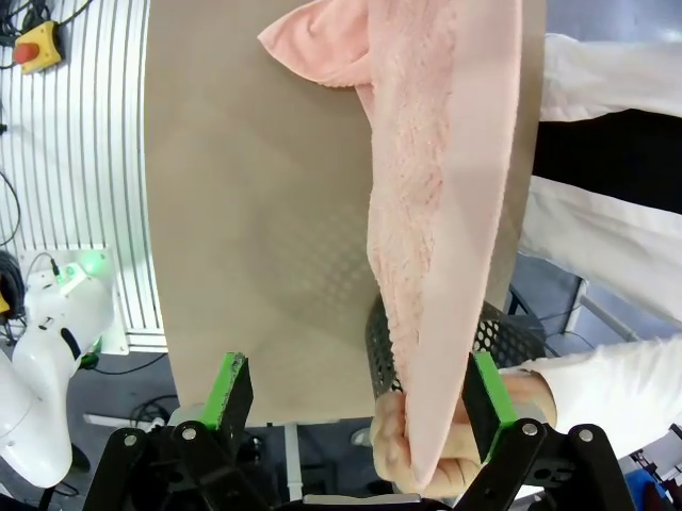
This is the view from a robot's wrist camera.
[INFO] measured depth of the spot at (606, 66) (centimeters): 39
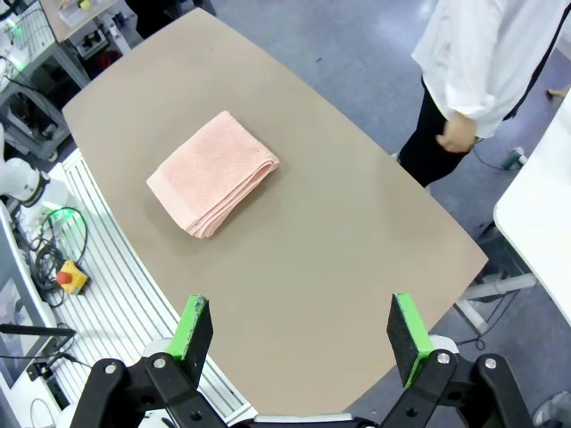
[INFO] measured depth of the spot at (204, 213) (centimeters): 65
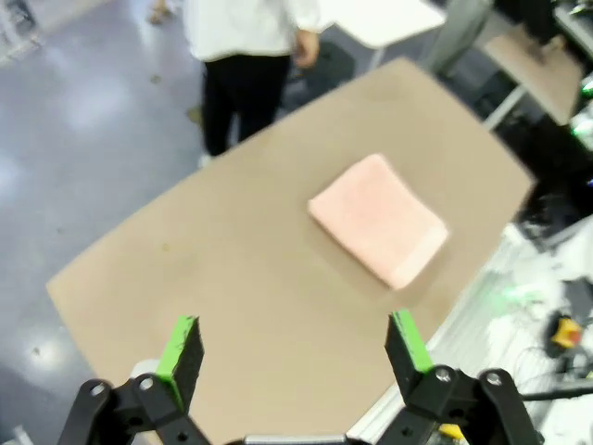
[INFO] measured depth of the spot at (15, 296) (centimeters): 125
